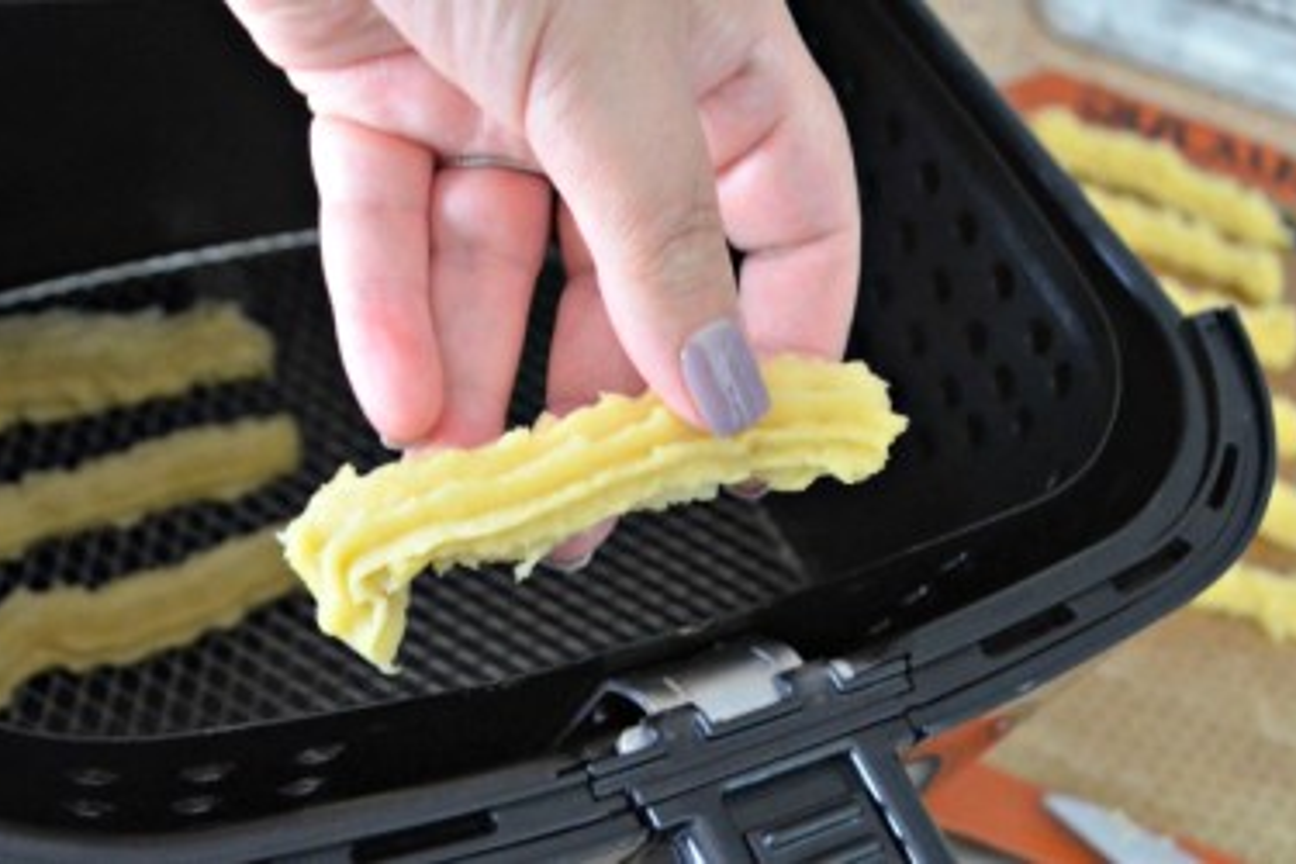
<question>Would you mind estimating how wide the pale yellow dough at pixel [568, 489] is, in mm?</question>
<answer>18 mm</answer>
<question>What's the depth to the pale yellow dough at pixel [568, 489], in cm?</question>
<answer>41.0 cm</answer>
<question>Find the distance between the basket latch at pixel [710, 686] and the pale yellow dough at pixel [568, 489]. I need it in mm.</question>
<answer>39 mm</answer>
